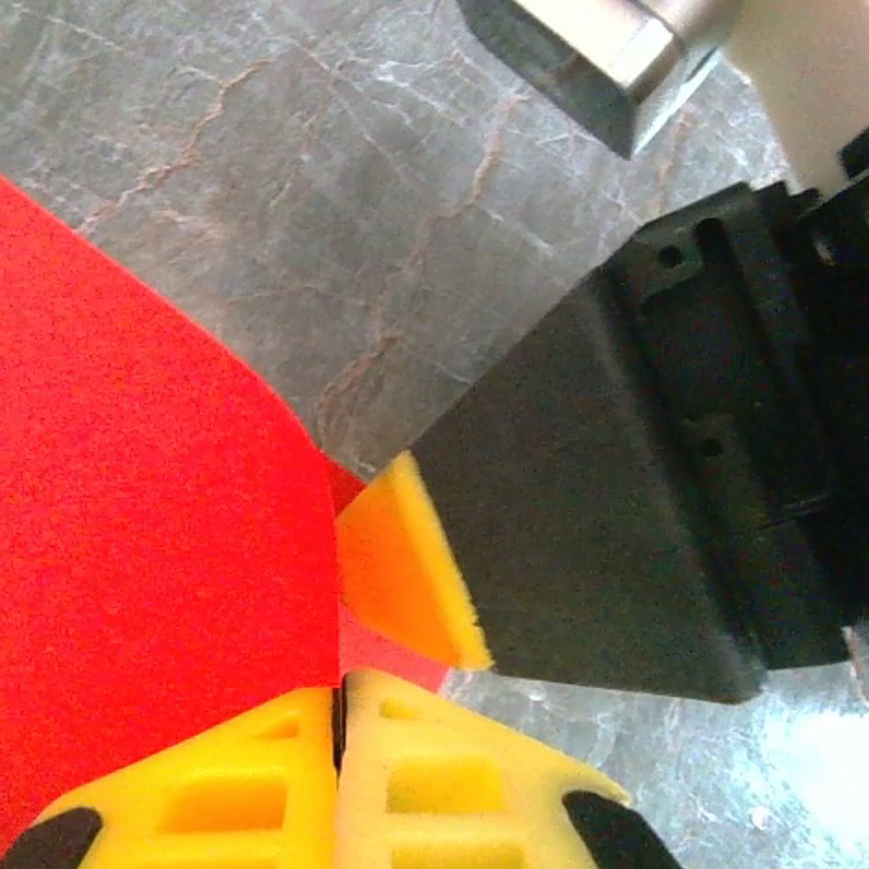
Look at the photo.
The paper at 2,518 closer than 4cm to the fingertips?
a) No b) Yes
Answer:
a
